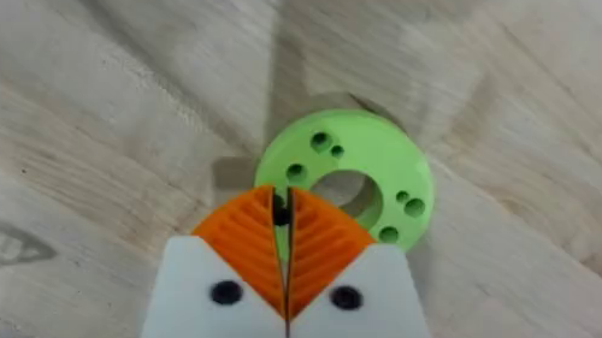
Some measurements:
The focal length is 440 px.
If I'm looking through this camera, how far away is the green disc? Spell it out.

Two hundred thirty millimetres

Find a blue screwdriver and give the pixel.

Not in the image

